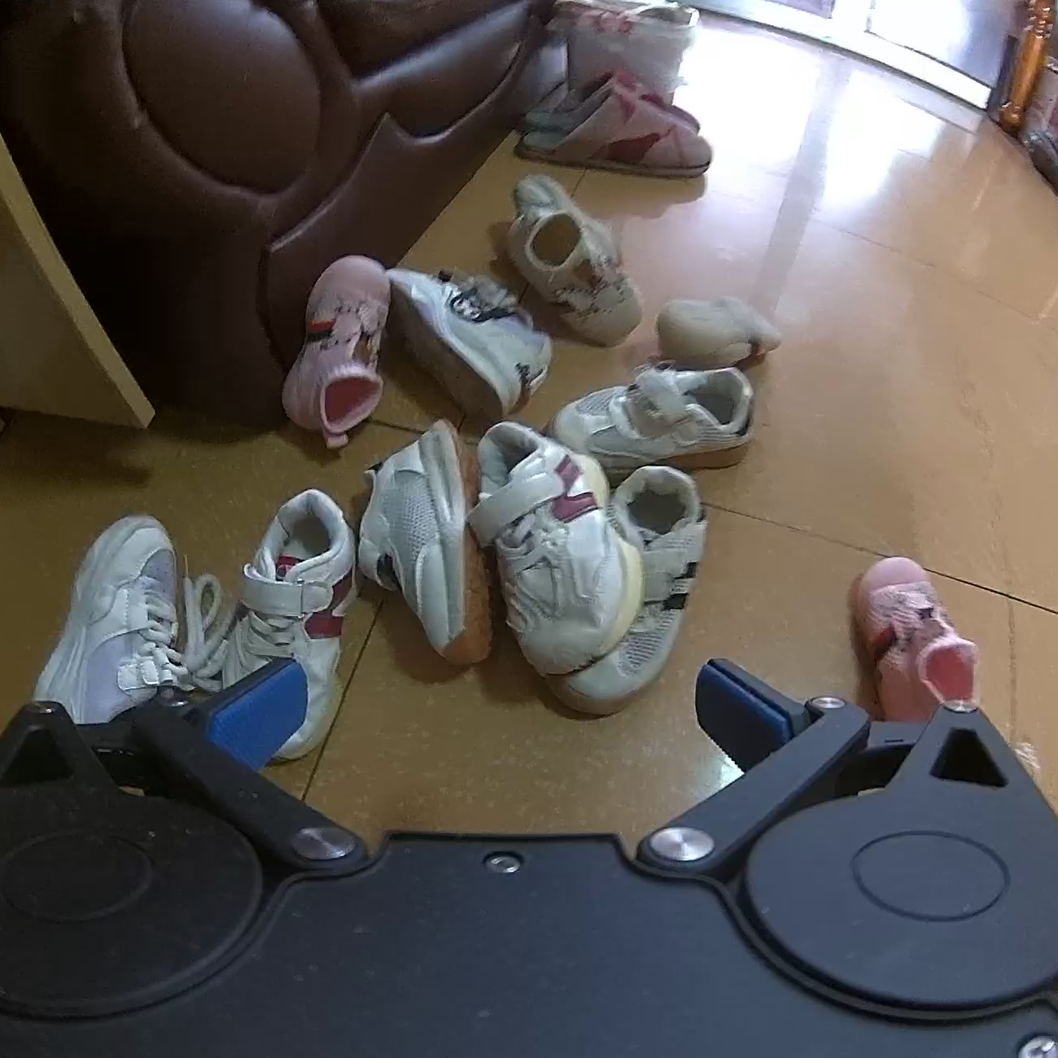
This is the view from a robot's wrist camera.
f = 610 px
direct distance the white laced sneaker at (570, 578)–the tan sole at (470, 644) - 67mm
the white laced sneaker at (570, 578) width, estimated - 66mm
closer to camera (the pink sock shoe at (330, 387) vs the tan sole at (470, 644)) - The tan sole
